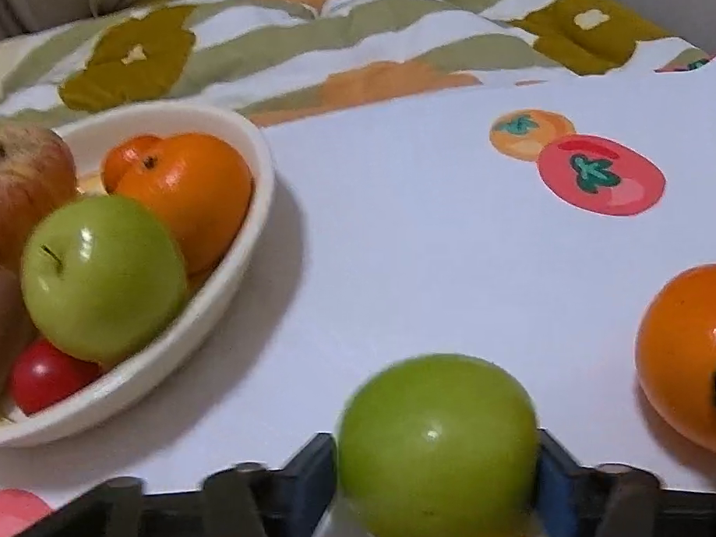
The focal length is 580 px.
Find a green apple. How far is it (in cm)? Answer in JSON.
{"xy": [439, 436], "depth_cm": 11.9}
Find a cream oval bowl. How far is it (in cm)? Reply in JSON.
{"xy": [93, 137], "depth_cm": 26.1}
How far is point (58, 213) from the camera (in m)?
0.15
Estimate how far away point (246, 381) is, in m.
0.19
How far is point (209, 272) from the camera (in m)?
0.21
